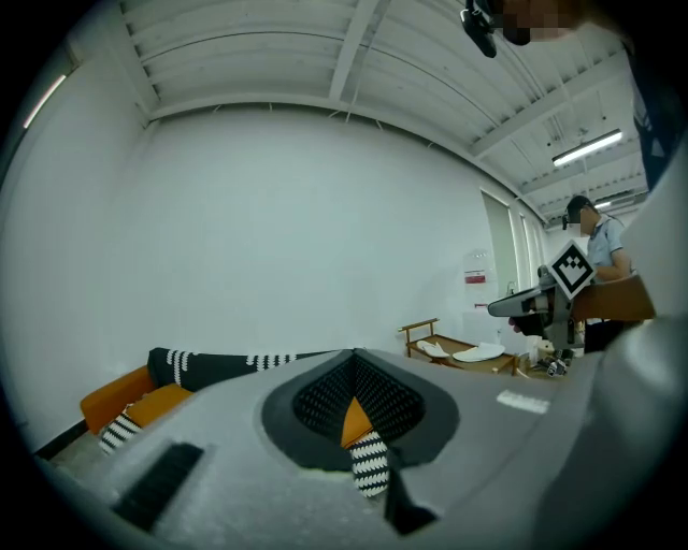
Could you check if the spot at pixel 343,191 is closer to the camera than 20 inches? Nope
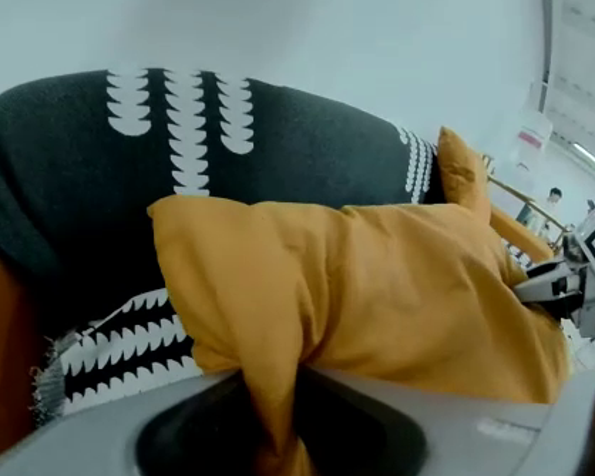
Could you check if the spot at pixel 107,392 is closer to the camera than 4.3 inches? Nope
